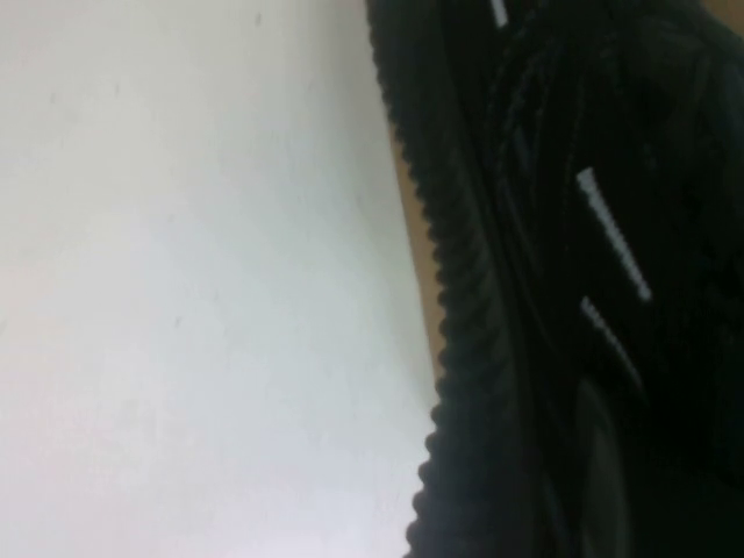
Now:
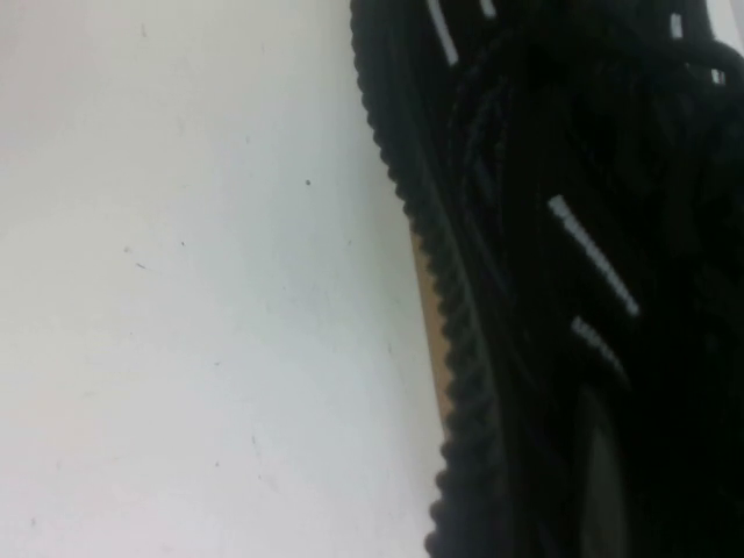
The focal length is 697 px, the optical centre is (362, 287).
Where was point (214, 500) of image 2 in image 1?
[178, 352]
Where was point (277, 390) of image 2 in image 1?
[238, 235]
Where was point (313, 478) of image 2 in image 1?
[283, 326]
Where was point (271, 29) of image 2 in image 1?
out of view
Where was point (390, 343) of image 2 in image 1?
[361, 182]
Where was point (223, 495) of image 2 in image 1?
[187, 347]
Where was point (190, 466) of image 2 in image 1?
[148, 319]
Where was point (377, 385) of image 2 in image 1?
[348, 228]
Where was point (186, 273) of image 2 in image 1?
[123, 106]
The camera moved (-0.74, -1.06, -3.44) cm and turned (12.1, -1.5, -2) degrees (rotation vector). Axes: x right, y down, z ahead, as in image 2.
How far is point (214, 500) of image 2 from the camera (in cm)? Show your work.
In image 1: (178, 352)
Lens distortion: small
Corrected for the turn = (178, 352) rotated by (-12.1, 1.5, 2) degrees = (185, 498)
Parallax in x = 185 - 214 = -29 px
Pixels from centre = 185 - 362 = -177 px
Depth = (focal length · move right - pixels from centre · move ahead) / parallax = (697 · (-0.74) - (-177) · (-3.44)) / (-29) = (-515.78 - 608.88) / (-29) = -1124.66 / (-29) = 38.8 cm
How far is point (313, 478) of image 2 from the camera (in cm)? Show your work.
In image 1: (283, 326)
Lens distortion: small
Corrected for the turn = (283, 326) rotated by (-12.1, 1.5, 2) degrees = (295, 475)
Parallax in x = 295 - 313 = -18 px
Pixels from centre = 295 - 362 = -67 px
Depth = (focal length · move right - pixels from centre · move ahead) / parallax = (697 · (-0.74) - (-67) · (-3.44)) / (-18) = (-515.78 - 230.48) / (-18) = -746.26 / (-18) = 41.5 cm
